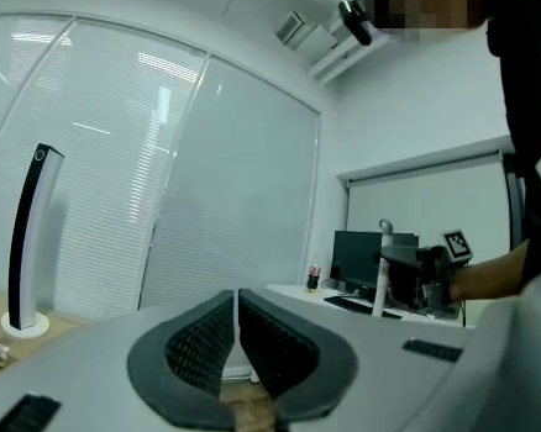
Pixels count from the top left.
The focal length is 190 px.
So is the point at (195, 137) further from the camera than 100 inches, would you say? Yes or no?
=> no
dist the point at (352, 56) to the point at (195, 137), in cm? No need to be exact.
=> 159 centimetres
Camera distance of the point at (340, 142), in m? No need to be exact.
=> 1.74 metres
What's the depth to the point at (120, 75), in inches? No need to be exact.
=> 28 inches
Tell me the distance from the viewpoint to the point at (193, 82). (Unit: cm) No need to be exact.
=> 99 centimetres
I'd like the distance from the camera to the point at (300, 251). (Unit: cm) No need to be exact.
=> 147 centimetres
